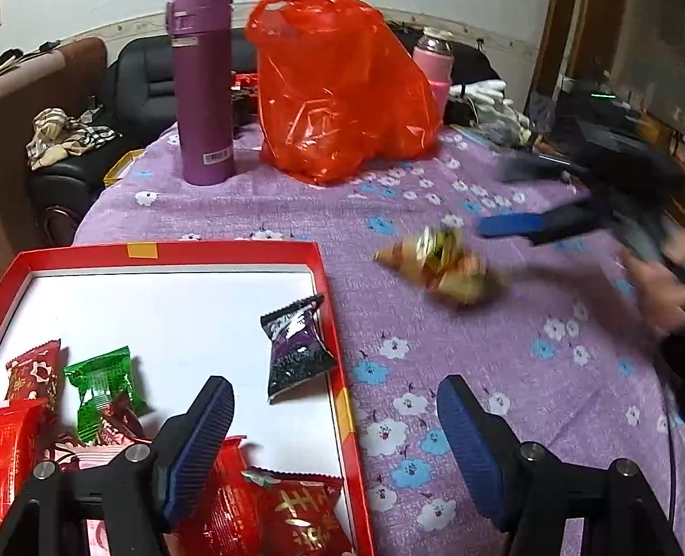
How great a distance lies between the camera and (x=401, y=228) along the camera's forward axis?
345 mm

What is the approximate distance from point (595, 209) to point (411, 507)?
25.4 centimetres

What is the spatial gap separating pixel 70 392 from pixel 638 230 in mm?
402

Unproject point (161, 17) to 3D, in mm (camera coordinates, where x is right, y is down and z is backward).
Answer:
(-874, -1294, -1220)

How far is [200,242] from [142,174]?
0.659 feet

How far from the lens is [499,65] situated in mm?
1622

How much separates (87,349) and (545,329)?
1.164ft

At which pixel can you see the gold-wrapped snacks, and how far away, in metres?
(442, 268), 0.252 metres

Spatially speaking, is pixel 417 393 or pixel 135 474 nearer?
pixel 135 474

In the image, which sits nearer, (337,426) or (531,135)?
(337,426)

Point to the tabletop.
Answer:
(468, 371)

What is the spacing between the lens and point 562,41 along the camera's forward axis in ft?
4.013

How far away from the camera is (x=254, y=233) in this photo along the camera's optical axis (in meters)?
0.316

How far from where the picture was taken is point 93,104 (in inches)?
46.71

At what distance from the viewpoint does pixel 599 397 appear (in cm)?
21.6

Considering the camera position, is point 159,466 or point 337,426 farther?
point 337,426

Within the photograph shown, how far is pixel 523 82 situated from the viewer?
169.5cm

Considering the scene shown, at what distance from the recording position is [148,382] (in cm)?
18.5

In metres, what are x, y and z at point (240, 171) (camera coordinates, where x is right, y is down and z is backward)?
(-0.121, -0.128, -0.399)
